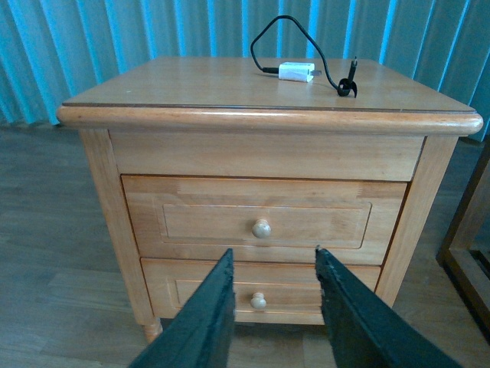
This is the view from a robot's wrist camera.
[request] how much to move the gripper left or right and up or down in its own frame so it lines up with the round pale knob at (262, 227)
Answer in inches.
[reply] Right 0.5in and down 6.8in.
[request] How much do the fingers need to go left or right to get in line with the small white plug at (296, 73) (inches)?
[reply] Right 2.5in.
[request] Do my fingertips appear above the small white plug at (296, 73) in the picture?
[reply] No.
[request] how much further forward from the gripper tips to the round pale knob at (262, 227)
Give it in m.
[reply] Approximately 0.242m.
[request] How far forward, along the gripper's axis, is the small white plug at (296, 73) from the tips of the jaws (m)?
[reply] Approximately 0.384m.
